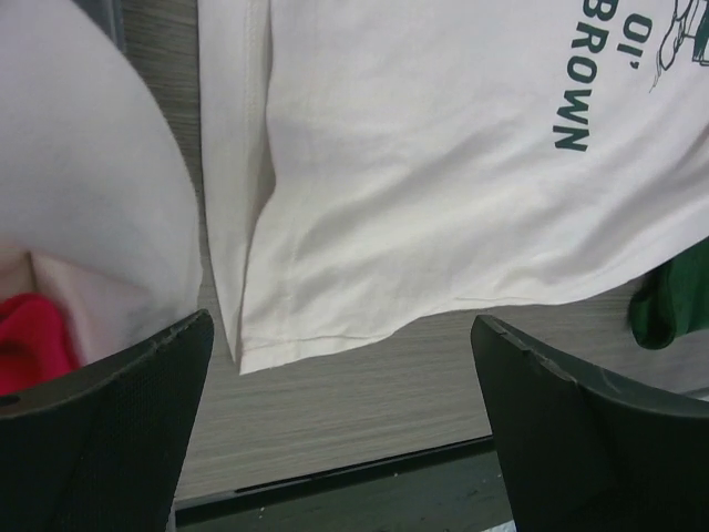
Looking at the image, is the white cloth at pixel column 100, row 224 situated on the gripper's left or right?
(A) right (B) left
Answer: (B) left
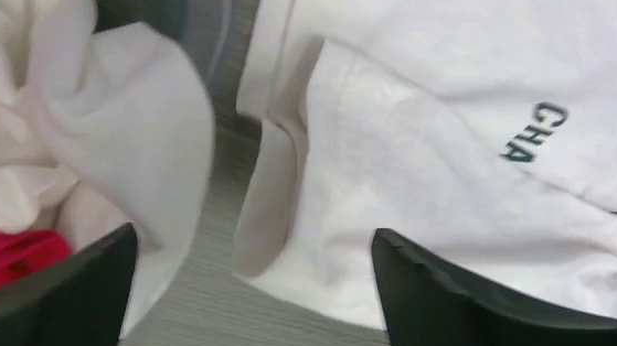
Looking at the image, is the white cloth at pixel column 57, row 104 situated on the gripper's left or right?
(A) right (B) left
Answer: (B) left
